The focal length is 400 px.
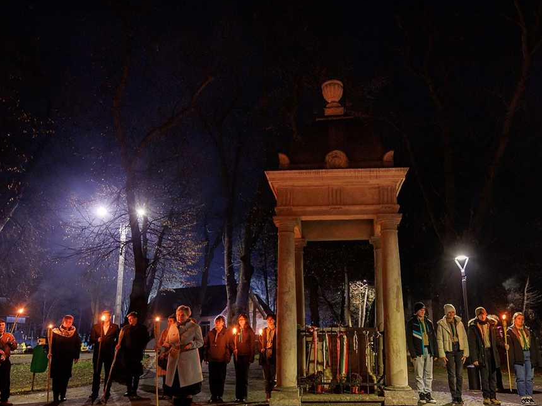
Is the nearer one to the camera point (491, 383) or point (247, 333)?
point (491, 383)

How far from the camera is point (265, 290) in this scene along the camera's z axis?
3556 cm

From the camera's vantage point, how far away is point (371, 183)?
25.2 ft

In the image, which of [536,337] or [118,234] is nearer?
[536,337]

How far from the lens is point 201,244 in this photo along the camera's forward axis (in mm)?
27796

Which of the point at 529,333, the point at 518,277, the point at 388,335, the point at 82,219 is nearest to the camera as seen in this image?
the point at 388,335

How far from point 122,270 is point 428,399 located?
615 inches

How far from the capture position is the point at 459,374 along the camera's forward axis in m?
8.14

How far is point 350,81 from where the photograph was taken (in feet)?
62.9

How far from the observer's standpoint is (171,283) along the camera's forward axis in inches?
1286

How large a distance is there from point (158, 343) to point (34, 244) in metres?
14.6

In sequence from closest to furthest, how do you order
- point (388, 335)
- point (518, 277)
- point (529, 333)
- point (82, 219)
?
point (388, 335) < point (529, 333) < point (82, 219) < point (518, 277)

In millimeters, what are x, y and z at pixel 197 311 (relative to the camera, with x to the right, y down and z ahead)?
(-6860, 10600, 38280)

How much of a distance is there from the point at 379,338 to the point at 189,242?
17147 mm

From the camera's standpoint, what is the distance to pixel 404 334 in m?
6.84

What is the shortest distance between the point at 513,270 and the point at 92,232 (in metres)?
26.9

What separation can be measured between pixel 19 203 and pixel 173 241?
22.4ft

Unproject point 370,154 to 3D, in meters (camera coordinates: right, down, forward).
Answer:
(2.00, -0.92, 7.87)

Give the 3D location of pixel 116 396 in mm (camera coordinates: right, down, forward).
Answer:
(-4082, 5255, 10638)

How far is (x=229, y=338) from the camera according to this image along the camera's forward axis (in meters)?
10.2

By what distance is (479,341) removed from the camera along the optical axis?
8156mm

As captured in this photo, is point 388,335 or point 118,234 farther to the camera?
point 118,234

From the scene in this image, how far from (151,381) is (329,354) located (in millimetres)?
9190
